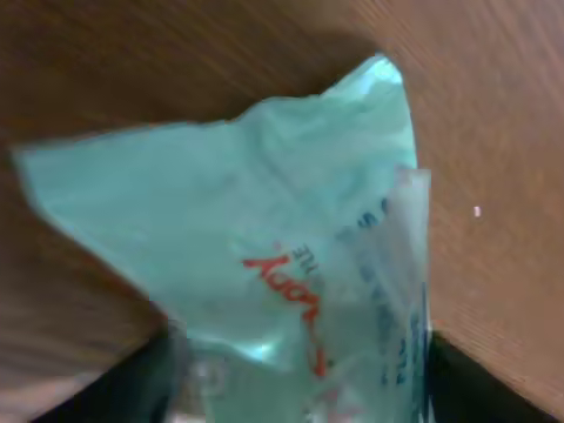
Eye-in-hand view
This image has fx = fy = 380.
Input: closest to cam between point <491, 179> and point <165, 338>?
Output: Point <165, 338> is in front.
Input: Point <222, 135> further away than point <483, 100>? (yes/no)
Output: No
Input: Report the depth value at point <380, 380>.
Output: Roughly 0.089 meters from the viewpoint.
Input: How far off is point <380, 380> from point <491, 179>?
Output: About 0.086 meters.
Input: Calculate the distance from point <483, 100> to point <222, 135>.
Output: 0.091 meters
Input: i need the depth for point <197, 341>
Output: Its depth is about 0.094 meters.
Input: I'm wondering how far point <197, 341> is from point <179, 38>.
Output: roughly 0.069 meters
